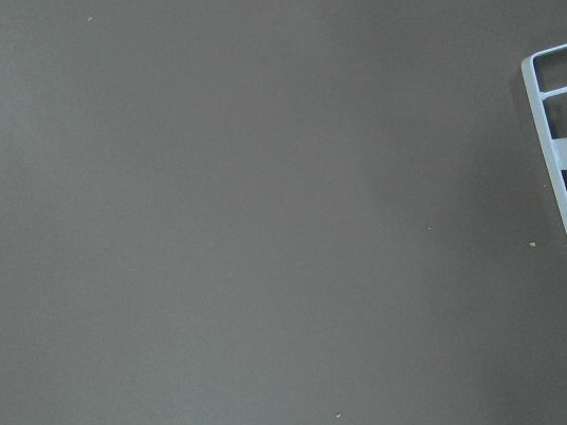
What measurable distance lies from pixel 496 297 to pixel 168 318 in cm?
22.7

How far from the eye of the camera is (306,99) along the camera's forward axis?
33.1 centimetres

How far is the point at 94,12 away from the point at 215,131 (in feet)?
0.38

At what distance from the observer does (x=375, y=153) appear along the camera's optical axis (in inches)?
13.07

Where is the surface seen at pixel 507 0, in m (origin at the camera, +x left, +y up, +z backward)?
(-0.143, 0.136, -0.319)

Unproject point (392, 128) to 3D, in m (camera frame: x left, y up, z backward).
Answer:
(-0.073, 0.056, -0.330)

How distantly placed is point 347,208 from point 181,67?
14.9cm

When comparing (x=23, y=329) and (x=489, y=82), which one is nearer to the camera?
(x=489, y=82)

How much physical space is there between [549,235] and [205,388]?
0.848 ft

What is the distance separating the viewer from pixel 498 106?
325 mm

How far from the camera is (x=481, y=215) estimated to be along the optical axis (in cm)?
33.2

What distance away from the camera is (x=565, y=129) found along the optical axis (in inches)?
12.78

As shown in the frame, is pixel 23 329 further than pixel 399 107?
Yes

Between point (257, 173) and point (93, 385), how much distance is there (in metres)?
0.20

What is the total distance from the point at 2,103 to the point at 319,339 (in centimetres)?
27.9

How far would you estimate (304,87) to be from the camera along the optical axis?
330mm

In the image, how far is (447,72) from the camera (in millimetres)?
325

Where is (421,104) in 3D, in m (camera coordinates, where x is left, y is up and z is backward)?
(-0.091, 0.072, -0.328)

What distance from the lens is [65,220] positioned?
346mm

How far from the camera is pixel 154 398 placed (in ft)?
1.16
